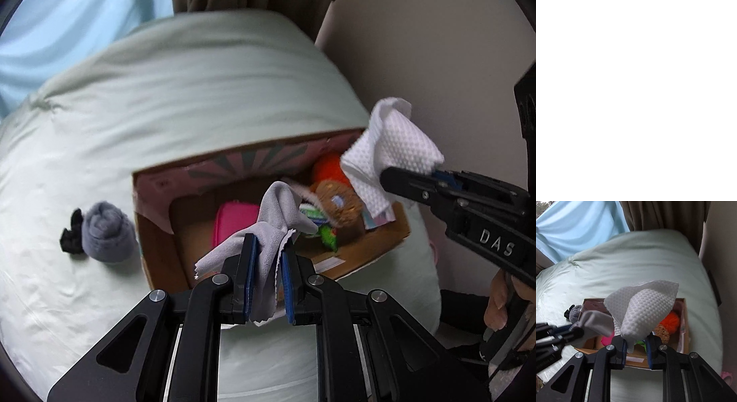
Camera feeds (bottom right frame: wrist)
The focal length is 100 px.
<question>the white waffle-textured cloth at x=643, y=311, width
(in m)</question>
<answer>About 0.06 m.</answer>
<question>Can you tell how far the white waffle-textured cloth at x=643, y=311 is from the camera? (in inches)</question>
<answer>About 4 in.</answer>
